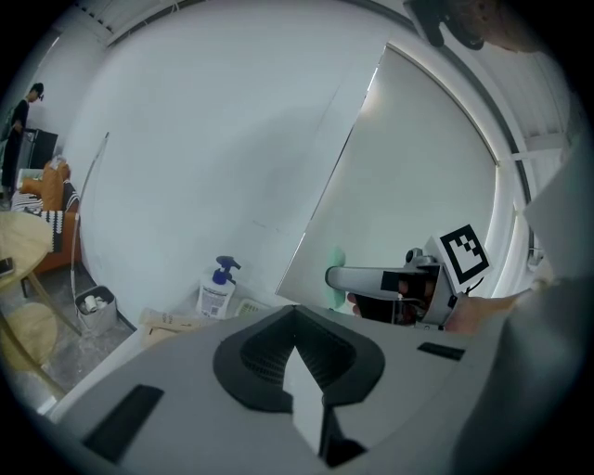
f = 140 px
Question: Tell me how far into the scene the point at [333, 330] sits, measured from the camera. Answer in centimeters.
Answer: The depth is 6.7 centimeters.

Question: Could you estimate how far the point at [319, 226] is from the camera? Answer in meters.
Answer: 0.607 meters from the camera.

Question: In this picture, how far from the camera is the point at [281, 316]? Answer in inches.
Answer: Estimated at 3.4 inches.

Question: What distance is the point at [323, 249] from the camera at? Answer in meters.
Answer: Approximately 0.622 meters.

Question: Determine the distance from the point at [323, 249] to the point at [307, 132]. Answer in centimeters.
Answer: Roughly 46.0 centimeters.

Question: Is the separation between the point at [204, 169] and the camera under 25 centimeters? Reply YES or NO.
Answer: NO

